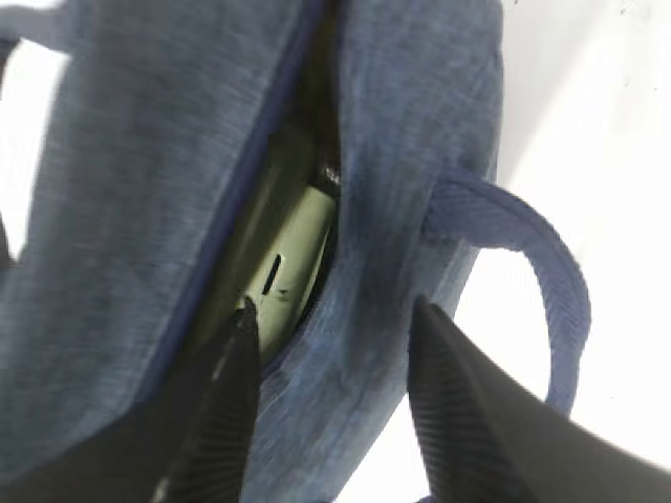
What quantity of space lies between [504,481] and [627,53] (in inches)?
11.03

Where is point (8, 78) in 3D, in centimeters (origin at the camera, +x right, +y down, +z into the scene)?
(-23.6, -11.1, 37.2)

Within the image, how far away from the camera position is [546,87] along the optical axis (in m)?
0.286

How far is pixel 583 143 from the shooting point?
0.931ft

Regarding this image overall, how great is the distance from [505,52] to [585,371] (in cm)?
18.6

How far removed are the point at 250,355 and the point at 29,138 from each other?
35.1cm

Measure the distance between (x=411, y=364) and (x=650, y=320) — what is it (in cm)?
22.9

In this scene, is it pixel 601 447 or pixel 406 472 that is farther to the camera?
pixel 406 472

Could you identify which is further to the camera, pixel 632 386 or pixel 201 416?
pixel 632 386

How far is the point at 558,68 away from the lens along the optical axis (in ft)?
0.930

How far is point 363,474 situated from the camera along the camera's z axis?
0.334 metres

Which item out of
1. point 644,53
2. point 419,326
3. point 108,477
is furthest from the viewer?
point 644,53

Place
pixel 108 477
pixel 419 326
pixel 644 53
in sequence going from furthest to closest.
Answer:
pixel 644 53, pixel 419 326, pixel 108 477

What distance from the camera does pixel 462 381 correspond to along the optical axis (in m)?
0.085

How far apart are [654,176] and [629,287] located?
6.1cm

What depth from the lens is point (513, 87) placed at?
0.952ft

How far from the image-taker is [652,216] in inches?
10.98

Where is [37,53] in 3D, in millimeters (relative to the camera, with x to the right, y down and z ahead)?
(-211, -126, 364)

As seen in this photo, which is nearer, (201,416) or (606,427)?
(201,416)

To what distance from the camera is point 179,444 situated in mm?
68

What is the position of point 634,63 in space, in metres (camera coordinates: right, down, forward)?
(0.157, -0.089, 0.274)

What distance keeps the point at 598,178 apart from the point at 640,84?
53 mm

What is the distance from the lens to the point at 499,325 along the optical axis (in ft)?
0.998
